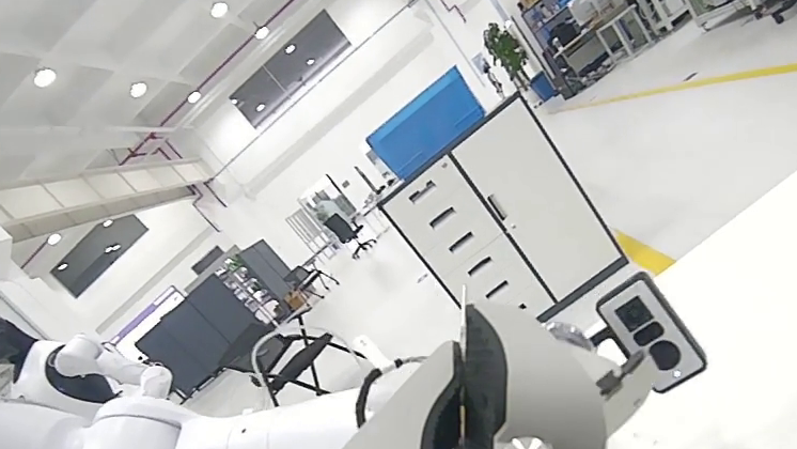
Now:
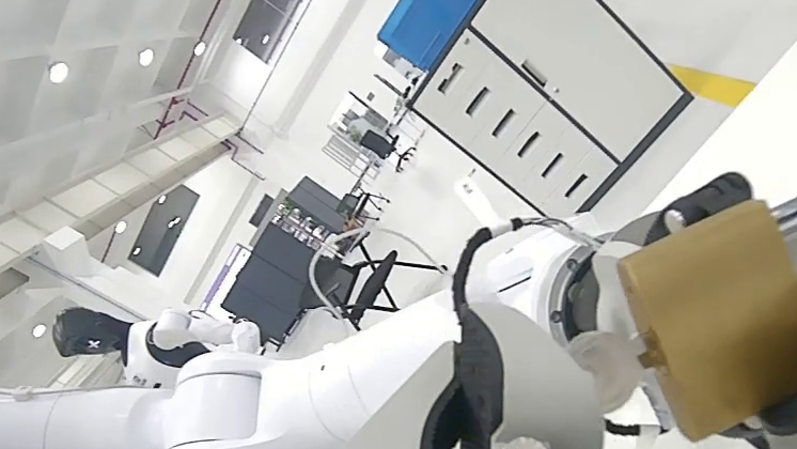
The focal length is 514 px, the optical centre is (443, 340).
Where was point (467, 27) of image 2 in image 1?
[447, 153]
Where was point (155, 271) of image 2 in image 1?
[75, 291]
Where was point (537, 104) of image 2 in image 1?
[495, 233]
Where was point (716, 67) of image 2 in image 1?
[649, 241]
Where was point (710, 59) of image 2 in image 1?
[647, 234]
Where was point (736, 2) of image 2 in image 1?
[674, 193]
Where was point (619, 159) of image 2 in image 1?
[556, 299]
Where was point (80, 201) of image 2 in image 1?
[21, 203]
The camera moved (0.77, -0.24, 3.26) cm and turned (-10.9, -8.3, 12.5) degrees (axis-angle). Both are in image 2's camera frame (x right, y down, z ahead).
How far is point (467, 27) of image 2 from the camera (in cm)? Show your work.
Match in image 1: (447, 153)
Lens distortion: small
Without the rotation = (447, 153) rotated by (10.9, 8.3, -12.5) degrees = (469, 27)
Parallax in x = 469 − 467 = 2 px, too small to triangulate
Depth ≈ 198.0 cm
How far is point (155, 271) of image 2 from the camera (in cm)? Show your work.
Match in image 1: (75, 291)
Lens distortion: too large to triangulate
Depth ≈ 603.3 cm
